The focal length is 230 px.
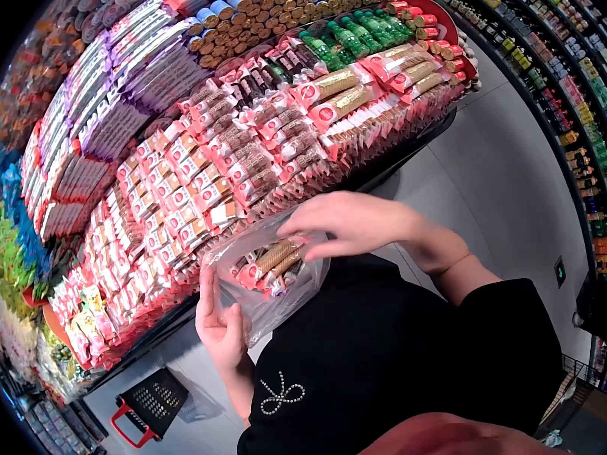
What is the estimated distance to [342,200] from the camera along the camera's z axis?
225 millimetres

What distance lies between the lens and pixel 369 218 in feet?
0.714

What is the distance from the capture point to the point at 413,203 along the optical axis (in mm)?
1232

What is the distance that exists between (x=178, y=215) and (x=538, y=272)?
7.143 feet

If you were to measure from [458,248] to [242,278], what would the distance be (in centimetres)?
40.2

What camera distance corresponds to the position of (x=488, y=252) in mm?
1226

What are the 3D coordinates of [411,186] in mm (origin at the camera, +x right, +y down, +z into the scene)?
(641, -249, 1276)

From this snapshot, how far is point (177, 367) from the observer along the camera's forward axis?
1.437m

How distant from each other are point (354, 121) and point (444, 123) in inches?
19.92

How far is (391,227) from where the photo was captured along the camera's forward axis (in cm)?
22.1

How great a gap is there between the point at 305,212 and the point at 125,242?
356 millimetres

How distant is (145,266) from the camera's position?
1.153 ft

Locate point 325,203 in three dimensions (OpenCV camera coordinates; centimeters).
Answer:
(2.2, -2.4, 23.1)

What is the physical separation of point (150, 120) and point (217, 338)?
384 mm

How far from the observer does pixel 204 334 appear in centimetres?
23.5

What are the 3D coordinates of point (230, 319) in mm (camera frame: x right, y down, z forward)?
(-86, 104, 244)

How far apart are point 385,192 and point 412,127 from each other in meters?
0.935

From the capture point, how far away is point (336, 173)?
425 millimetres
